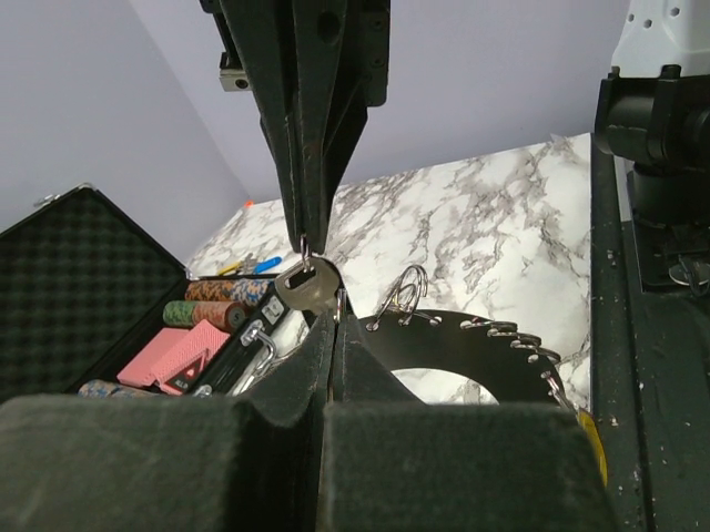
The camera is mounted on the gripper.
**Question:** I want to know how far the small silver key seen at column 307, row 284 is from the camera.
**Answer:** 180 mm

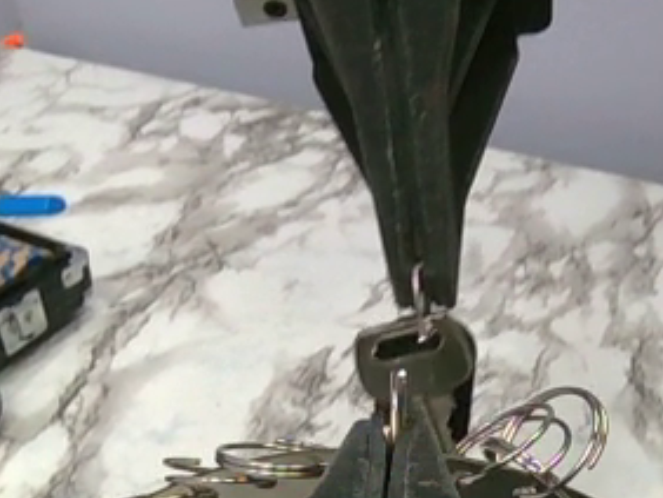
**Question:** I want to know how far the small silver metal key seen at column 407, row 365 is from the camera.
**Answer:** 189 mm

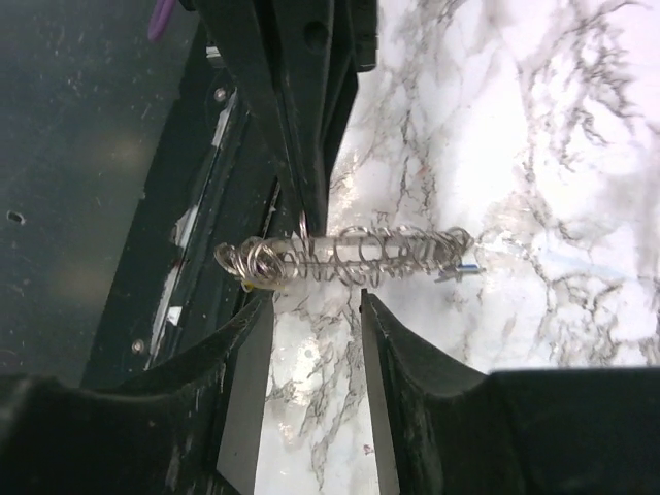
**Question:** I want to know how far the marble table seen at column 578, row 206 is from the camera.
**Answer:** 299 mm

